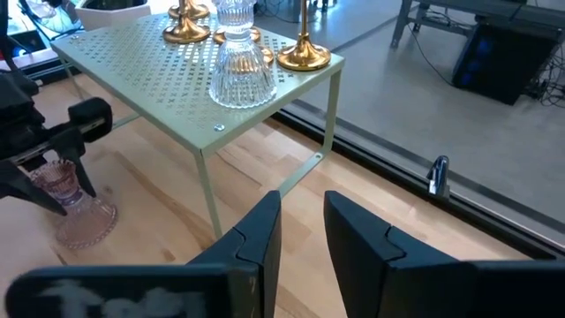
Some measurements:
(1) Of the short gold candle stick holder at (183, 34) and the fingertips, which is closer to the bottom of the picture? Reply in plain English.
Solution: The fingertips are closer to the bottom edge than the short gold candle stick holder at (183, 34).
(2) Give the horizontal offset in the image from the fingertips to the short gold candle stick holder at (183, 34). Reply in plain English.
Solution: The side offset from the fingertips to the short gold candle stick holder at (183, 34) works out to 14.6 cm left.
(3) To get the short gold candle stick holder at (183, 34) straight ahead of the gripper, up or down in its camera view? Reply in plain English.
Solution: For the fingers to point right at the short gold candle stick holder at (183, 34), the wrist-cam view says move up.
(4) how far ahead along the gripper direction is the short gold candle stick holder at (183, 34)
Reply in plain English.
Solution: The remaining forward travel before the fingers are even with the short gold candle stick holder at (183, 34) is 32.9 cm.
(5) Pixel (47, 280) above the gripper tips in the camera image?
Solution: No.
